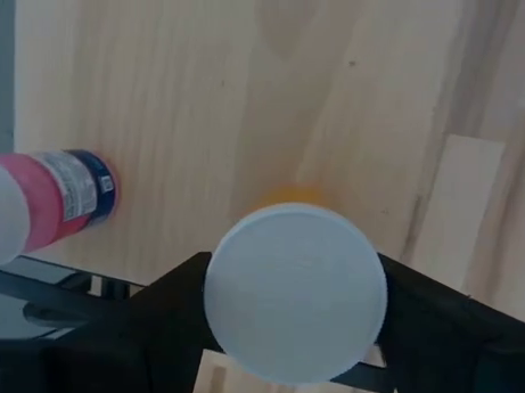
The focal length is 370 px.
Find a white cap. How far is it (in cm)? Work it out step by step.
Location: (294, 289)
Edge pixels: (230, 229), (360, 360)
Size in pixels = √((360 − 230)² + (360 − 229)²) = 185 px
Actual size ≈ 4.4 cm
Depth = focal length × actual size / size in pixels = 370 × 4.4 / 185 = 8.8 cm
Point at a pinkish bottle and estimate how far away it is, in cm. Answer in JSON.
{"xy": [8, 211], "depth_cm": 11.5}
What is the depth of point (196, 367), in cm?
8.8
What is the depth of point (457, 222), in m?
0.30
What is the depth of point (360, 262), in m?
0.09
